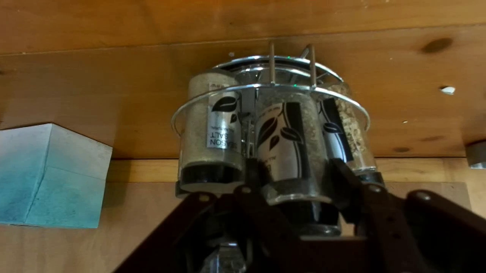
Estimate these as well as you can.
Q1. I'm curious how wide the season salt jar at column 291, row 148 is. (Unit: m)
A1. Maybe 0.040 metres.

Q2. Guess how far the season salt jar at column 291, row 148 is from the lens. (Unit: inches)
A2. Roughly 6.1 inches.

